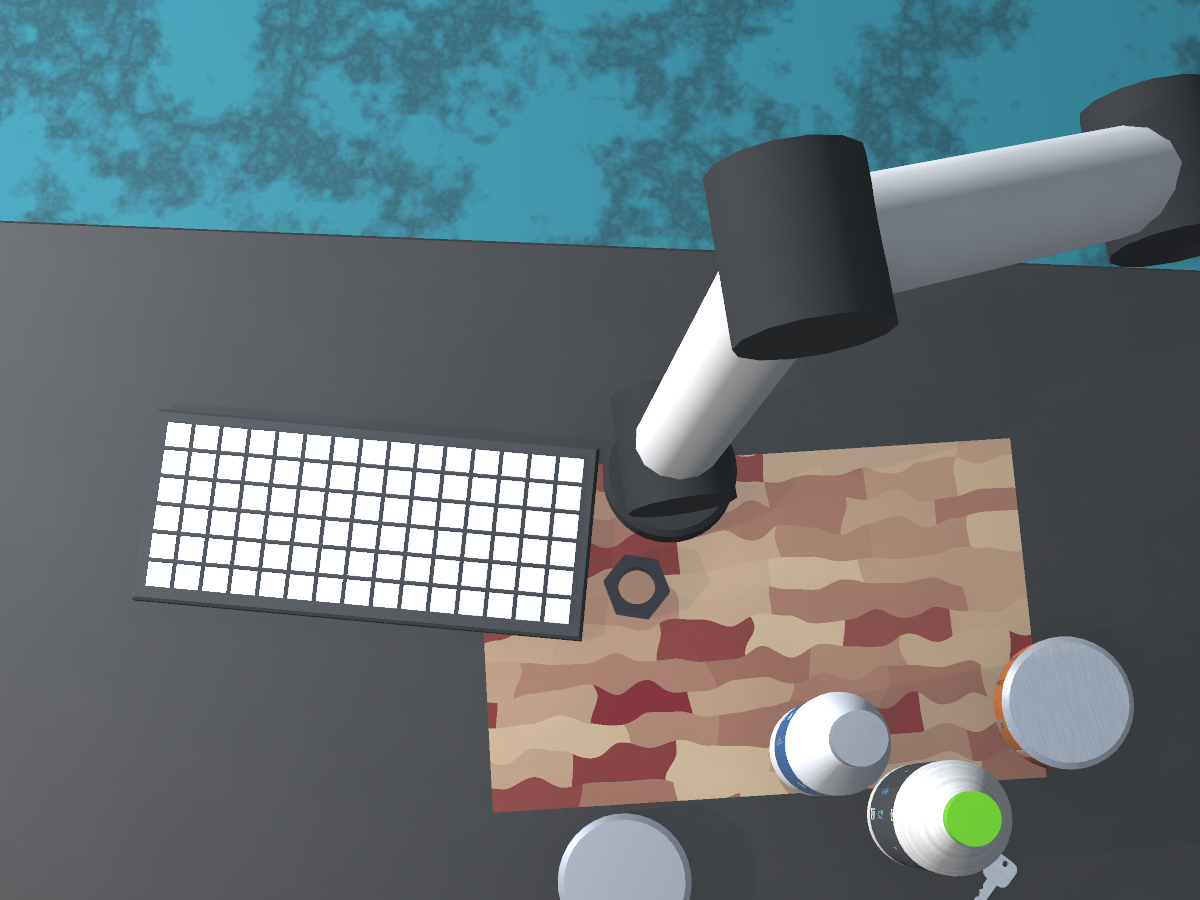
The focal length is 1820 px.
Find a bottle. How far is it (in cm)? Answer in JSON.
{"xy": [940, 817], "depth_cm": 102.5}
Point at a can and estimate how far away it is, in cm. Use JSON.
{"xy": [1063, 703], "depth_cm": 117.0}
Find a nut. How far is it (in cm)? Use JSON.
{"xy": [642, 566], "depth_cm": 120.4}
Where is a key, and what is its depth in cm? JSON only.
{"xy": [997, 876], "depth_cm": 118.1}
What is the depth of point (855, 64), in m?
2.18
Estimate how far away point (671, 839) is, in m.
1.16
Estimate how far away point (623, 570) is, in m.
1.20
